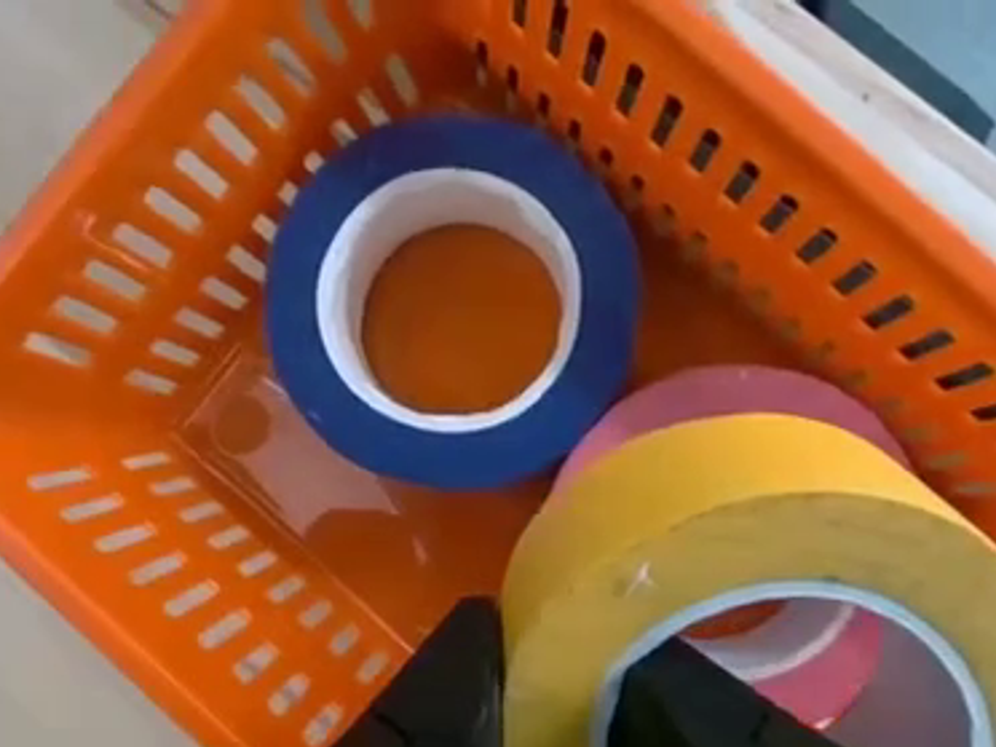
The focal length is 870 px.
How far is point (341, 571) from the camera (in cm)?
17.2
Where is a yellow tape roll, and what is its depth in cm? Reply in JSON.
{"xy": [751, 507], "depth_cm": 7.9}
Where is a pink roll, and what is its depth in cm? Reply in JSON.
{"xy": [804, 654], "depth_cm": 10.8}
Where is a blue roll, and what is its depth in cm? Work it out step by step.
Position in the image: (435, 172)
Endpoints: (270, 272), (632, 330)
Size in pixels = √((632 - 270)² + (330 - 272)²) = 367 px
Physical size ≈ 6.1 cm
Distance = focal length × physical size / size in pixels = 870 × 6.1 / 367 = 14.5 cm
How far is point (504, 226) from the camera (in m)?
0.160
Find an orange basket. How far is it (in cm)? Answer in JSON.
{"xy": [255, 571], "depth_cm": 15.4}
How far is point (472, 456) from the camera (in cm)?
14.3
